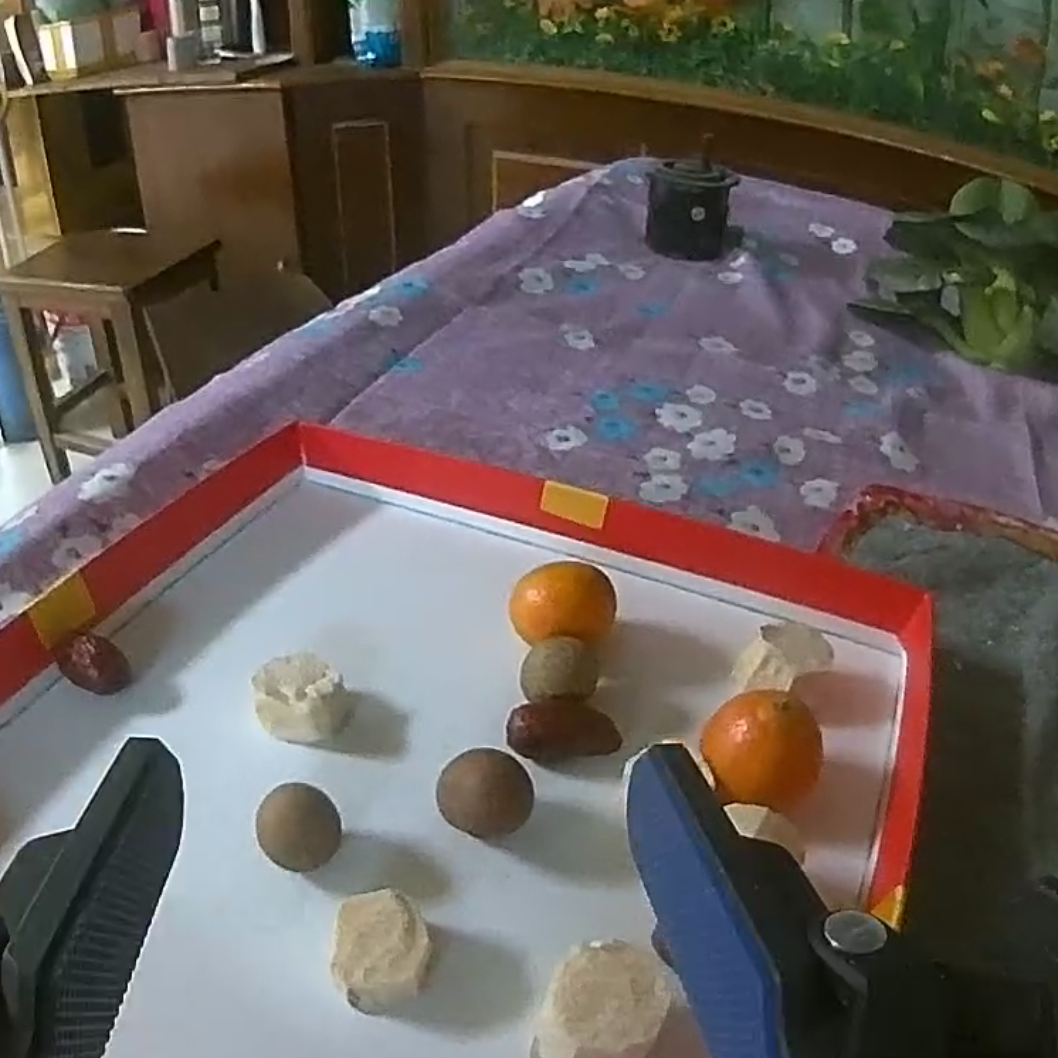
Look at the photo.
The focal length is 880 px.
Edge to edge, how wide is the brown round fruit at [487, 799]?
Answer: Side to side, the width of the brown round fruit at [487, 799] is about 2.4 centimetres.
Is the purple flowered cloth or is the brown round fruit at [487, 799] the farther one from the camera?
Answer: When the purple flowered cloth and the brown round fruit at [487, 799] are compared by camera distance, the farther is the purple flowered cloth.
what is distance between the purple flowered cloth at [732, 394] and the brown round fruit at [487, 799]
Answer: Straight-line distance, the purple flowered cloth at [732, 394] to the brown round fruit at [487, 799]: 29.9 centimetres.
